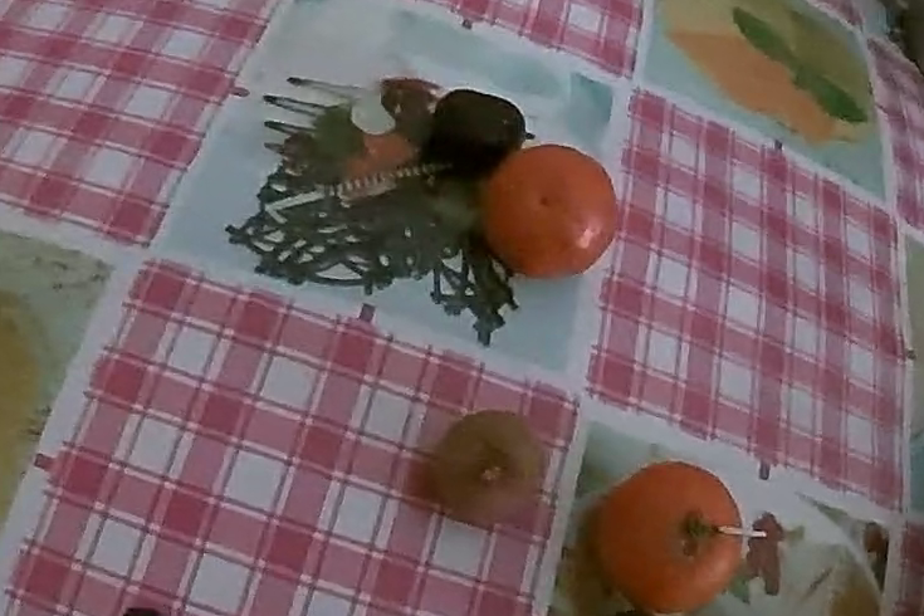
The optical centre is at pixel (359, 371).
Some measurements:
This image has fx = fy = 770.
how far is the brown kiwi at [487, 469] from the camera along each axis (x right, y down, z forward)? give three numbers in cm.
(2.4, 1.2, 17.0)

